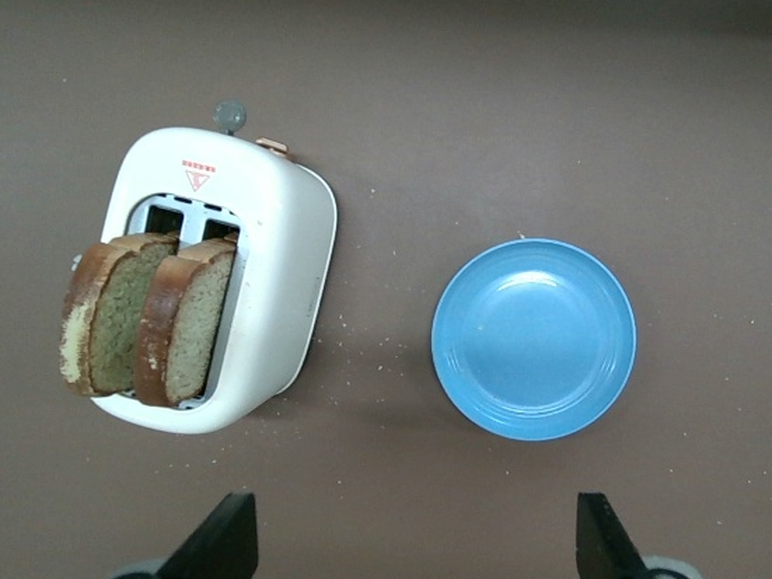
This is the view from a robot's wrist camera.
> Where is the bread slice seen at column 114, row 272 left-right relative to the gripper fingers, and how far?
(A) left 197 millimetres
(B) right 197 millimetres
A
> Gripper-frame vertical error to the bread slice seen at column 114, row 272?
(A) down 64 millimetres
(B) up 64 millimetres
B
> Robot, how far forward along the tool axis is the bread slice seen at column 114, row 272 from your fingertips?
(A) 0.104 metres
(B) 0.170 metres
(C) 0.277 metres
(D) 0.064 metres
B
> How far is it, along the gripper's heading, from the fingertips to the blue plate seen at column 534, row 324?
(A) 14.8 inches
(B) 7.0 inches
A
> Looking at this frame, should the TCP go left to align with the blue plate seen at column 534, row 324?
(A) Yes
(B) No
B
